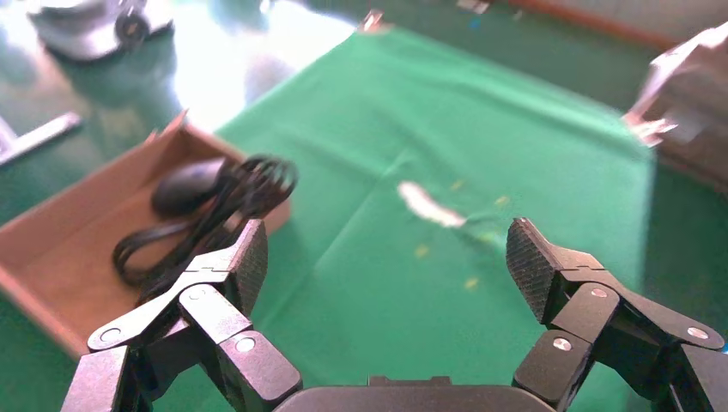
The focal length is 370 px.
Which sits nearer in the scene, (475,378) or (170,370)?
(170,370)

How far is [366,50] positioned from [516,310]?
1.814 feet

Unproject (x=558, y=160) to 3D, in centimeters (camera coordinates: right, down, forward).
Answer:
(30.6, -8.0, 58.9)

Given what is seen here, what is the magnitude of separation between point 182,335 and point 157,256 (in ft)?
1.193

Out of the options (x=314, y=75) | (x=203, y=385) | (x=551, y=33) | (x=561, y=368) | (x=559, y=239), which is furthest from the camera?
(x=551, y=33)

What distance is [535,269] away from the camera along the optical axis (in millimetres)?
131

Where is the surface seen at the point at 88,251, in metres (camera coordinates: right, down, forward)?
(-0.306, 0.046, 0.410)

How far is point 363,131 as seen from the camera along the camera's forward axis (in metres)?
0.589

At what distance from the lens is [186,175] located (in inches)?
17.10

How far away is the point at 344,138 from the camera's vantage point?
1.884 feet

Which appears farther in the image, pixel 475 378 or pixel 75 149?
pixel 75 149

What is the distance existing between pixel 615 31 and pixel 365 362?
3.523m

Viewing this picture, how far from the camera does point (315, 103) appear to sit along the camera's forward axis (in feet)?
2.031

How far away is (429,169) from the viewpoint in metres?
0.552

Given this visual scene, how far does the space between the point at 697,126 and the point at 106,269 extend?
7.158 feet

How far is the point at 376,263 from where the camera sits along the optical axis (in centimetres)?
44.7

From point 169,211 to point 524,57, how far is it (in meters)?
2.698

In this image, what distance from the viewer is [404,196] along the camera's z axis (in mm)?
516

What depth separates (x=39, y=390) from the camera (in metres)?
0.325

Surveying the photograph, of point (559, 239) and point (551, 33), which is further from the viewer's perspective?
point (551, 33)

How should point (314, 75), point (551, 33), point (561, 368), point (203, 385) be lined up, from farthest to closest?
point (551, 33)
point (314, 75)
point (203, 385)
point (561, 368)

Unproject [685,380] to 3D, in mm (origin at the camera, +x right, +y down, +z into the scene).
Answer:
(72, 38, 83)
